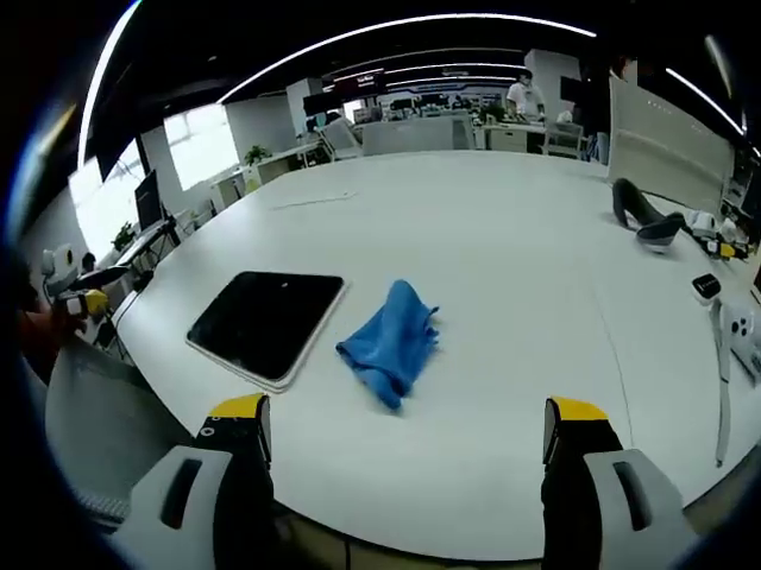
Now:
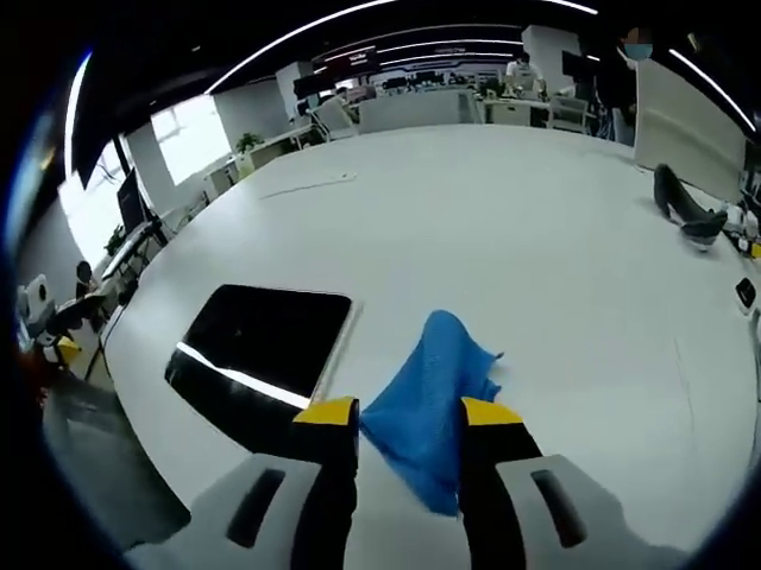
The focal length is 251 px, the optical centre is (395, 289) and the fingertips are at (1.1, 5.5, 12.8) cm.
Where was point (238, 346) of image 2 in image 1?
[252, 312]
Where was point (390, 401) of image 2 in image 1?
[361, 335]
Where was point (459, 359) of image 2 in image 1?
[406, 307]
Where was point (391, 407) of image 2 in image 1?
[361, 338]
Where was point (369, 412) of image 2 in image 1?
[346, 341]
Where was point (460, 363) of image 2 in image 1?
[406, 310]
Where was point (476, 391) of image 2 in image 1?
[415, 327]
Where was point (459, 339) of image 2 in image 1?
[408, 296]
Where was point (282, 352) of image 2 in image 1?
[287, 314]
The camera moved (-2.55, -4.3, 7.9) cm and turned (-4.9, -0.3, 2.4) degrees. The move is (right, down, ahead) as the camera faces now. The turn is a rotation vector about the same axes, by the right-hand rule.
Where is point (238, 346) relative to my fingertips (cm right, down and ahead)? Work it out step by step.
In image 1: (252, 312)
Lens distortion: too large to triangulate
Estimated depth ≈ 20.7 cm
Right of the camera ≈ -15.4 cm
Down from the camera ≈ 5.6 cm
Offset = (right, down, depth) − fingertips = (-15.4, 5.6, 20.7) − (1.1, 5.5, 12.8) = (-16.5, 0.1, 7.9) cm
Between the fingers? no
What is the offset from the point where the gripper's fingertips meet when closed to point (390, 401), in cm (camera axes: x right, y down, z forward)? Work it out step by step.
In image 1: (361, 335)
Lens distortion: too large to triangulate
Estimated depth ≈ 14.6 cm
Right of the camera ≈ -0.3 cm
Down from the camera ≈ 7.1 cm
Offset = (right, down, depth) − fingertips = (-0.3, 7.1, 14.6) − (1.1, 5.5, 12.8) = (-1.4, 1.6, 1.8) cm
Between the fingers? no
